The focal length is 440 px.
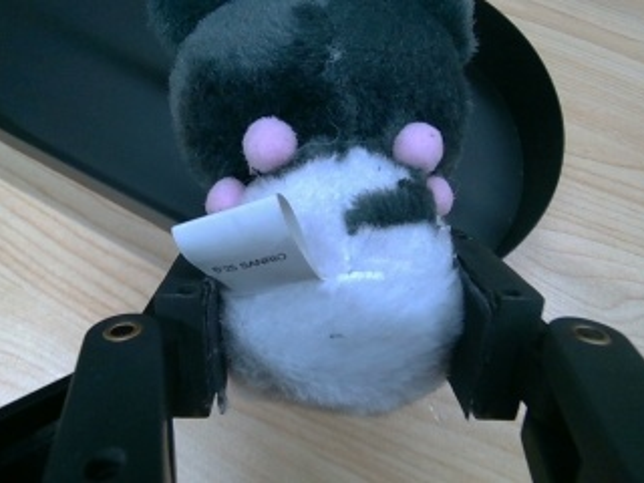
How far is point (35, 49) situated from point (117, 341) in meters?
0.211

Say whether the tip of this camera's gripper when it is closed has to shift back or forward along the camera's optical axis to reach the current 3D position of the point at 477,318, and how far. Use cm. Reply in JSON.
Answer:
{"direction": "back", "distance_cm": 3.5}

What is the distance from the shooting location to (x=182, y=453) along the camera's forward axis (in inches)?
6.08

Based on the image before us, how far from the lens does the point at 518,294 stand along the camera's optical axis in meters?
0.076

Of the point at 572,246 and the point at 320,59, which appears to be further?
the point at 572,246

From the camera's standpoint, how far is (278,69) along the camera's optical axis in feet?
0.241

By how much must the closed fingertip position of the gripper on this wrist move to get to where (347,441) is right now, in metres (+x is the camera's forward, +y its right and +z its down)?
(0.048, 0.008, 0.067)

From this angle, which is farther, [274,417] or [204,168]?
[274,417]

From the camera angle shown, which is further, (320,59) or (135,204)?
(135,204)

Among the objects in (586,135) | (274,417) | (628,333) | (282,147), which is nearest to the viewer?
(282,147)

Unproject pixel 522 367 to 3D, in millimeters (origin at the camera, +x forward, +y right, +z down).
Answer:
(77, 34, 22)

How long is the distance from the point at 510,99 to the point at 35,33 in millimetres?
235

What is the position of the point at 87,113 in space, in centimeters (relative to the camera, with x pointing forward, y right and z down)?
(19.7, -11.0, -6.0)

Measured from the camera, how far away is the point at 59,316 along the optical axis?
0.550 feet

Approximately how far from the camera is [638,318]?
18.5cm

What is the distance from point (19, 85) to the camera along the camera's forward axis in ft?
0.657

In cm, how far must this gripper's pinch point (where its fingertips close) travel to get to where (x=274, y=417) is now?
7.9

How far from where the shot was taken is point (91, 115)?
197 millimetres

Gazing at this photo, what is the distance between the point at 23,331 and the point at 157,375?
14.3 centimetres

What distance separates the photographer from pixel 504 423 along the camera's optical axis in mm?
167

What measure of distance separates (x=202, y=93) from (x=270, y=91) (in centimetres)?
1.3

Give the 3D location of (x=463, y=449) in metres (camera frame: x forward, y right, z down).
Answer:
(0.163, 0.052, 0.076)

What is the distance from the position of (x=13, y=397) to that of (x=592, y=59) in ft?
1.009

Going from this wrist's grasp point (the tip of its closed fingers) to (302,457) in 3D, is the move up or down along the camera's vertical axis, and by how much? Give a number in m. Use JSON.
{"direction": "down", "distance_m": 0.072}

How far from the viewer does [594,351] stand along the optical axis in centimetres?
6.8

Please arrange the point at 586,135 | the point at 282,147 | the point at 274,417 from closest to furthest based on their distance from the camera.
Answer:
the point at 282,147
the point at 274,417
the point at 586,135
